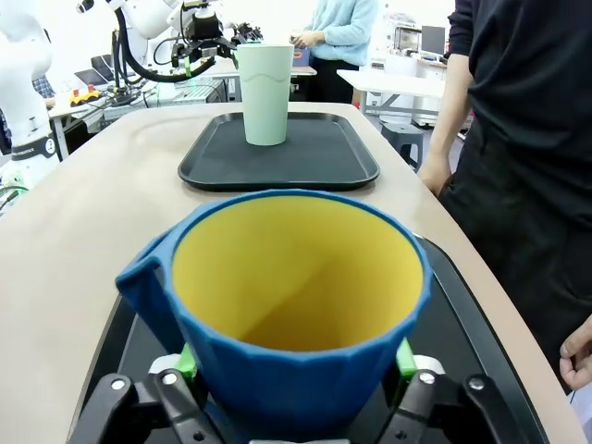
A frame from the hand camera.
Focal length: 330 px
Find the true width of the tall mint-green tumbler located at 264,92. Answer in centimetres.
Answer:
7.3 centimetres
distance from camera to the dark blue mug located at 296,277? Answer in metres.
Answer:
0.138 metres
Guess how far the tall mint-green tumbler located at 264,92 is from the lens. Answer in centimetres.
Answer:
47.2 centimetres
